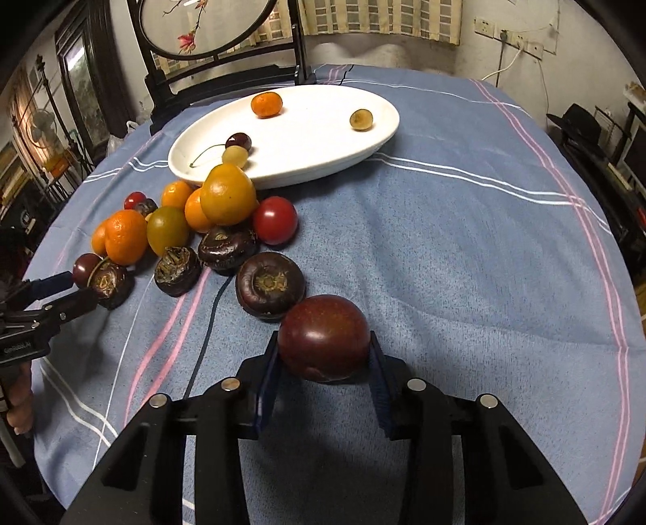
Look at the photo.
(1) Determine whether the white oval dish near (323, 161) or the dark red plum near (324, 337) is closer to the camera. Tell me briefly.
Solution: Looks like the dark red plum.
(2) Can you estimate how far the white oval dish near (323, 161) is from the dark red plum near (324, 337) (centimetres)? Answer in a sentence.
Solution: They're about 12.2 centimetres apart.
(3) From this vantage point, how far off is the spot at (391, 328) (centimetres)? Answer in a sentence.
Solution: It's about 12.3 centimetres away.
(4) If you stretched a string from the spot at (531, 358) straight to the spot at (210, 372), how long would it be (centimetres)? Tell me briefly.
Solution: About 18.9 centimetres, straight-line.
(5) Which is closest to the camera between the spot at (355, 265) and the spot at (353, 80)? Tell me briefly.
Solution: the spot at (355, 265)
(6) Compute the norm of the vector from the spot at (353, 80) to the spot at (391, 328). Give it in centimetres. Tell me briefly.
Solution: Roughly 49.7 centimetres.
(7) please estimate depth for the spot at (121, 353)
Give it in centimetres. Tell me briefly.
Solution: Close to 12.8 centimetres.
